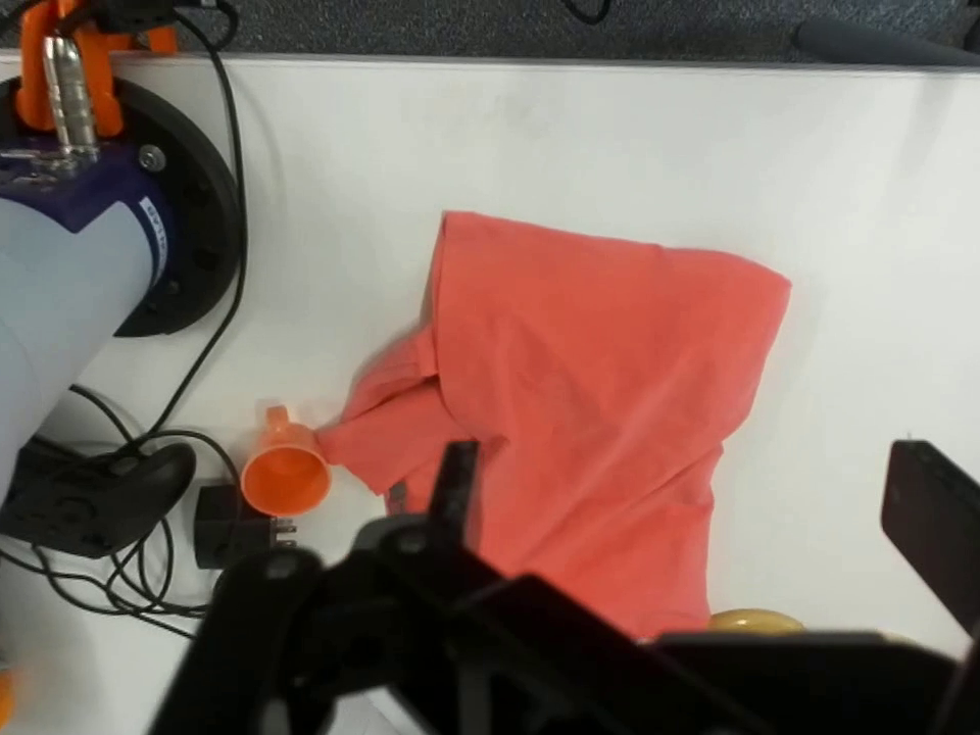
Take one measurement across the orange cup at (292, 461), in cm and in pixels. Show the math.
Real size: about 6.6 cm
Endpoints: (271, 517), (306, 426)
Size in pixels = sqrt((306 - 271)^2 + (517 - 426)^2) = 97 px
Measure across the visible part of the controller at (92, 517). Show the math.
Real size: about 7.3 cm
Endpoints: (91, 558), (96, 455)
Size in pixels = sqrt((96 - 91)^2 + (558 - 455)^2) = 103 px
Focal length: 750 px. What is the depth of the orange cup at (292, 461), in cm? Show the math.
Depth = focal length * real size / size in pixels = 750 * 6.6 / 97 = 51.0 cm
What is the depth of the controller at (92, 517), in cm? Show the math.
Depth = focal length * real size / size in pixels = 750 * 7.3 / 103 = 53.2 cm
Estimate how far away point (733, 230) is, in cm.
49.7
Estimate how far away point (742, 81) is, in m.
0.449
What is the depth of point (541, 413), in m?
0.512
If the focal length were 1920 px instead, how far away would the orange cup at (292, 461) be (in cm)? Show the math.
Depth = focal length * real size / size in pixels = 1920 * 6.6 / 97 = 130.6 cm
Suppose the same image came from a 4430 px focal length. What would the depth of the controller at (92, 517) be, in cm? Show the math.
Depth = focal length * real size / size in pixels = 4430 * 7.3 / 103 = 314.0 cm
